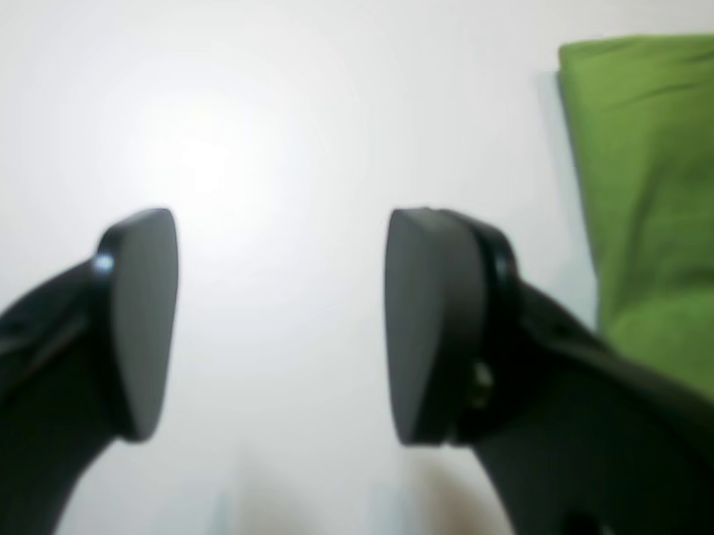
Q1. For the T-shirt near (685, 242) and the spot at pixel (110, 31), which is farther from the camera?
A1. spot at pixel (110, 31)

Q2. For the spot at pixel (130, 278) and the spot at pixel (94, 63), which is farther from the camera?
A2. spot at pixel (94, 63)

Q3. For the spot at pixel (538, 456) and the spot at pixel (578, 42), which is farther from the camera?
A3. spot at pixel (578, 42)

